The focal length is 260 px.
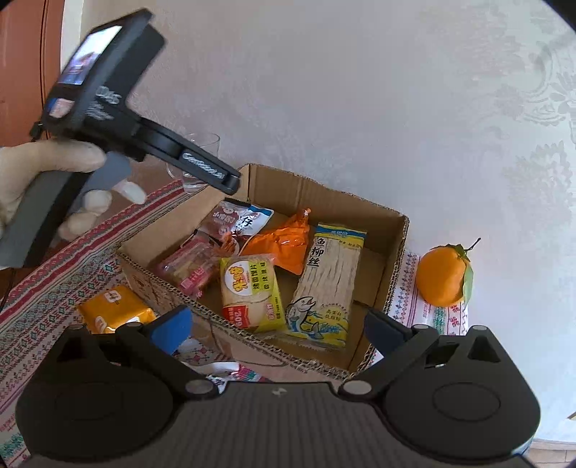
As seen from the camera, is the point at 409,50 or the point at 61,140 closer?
the point at 61,140

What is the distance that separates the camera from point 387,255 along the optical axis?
0.362 meters

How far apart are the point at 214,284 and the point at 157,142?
0.576 ft

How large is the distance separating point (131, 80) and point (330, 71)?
0.978ft

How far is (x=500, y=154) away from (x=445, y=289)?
200 millimetres

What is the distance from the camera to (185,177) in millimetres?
443

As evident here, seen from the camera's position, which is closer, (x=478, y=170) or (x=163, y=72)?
(x=478, y=170)

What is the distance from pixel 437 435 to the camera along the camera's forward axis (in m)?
0.034

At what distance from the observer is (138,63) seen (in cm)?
10.1

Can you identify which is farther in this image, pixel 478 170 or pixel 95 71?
pixel 478 170

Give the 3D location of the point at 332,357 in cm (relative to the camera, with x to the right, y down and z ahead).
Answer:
(5.1, 10.4, 23.4)

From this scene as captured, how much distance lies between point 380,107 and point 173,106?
1.306 ft

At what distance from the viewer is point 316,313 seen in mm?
258

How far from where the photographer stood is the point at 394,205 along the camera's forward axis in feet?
1.221

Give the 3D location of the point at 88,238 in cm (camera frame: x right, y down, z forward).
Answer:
(-29.2, -1.2, 33.6)

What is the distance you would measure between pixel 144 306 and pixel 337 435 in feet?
0.829

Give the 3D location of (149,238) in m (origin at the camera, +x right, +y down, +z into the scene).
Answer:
(-0.142, -0.009, 0.272)

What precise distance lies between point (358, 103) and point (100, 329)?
1.329 feet

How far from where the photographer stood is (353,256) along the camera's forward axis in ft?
1.037

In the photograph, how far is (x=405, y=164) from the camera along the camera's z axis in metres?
0.333

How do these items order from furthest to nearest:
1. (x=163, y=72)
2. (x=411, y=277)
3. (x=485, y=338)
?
1. (x=163, y=72)
2. (x=411, y=277)
3. (x=485, y=338)

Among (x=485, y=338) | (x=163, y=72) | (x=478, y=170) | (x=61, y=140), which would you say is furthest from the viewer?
(x=163, y=72)

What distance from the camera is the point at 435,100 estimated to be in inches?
10.41
